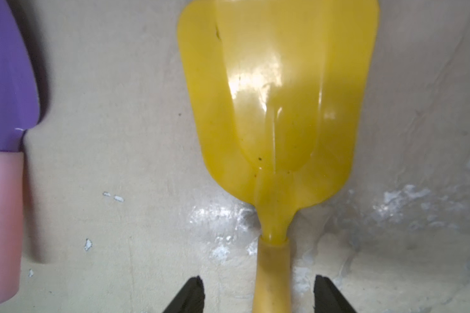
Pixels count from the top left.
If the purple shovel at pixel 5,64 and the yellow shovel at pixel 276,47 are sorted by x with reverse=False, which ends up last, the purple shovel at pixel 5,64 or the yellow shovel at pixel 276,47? the yellow shovel
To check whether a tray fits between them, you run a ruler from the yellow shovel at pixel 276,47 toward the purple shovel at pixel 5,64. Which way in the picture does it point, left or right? left
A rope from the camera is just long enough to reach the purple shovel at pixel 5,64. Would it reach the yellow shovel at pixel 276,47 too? yes
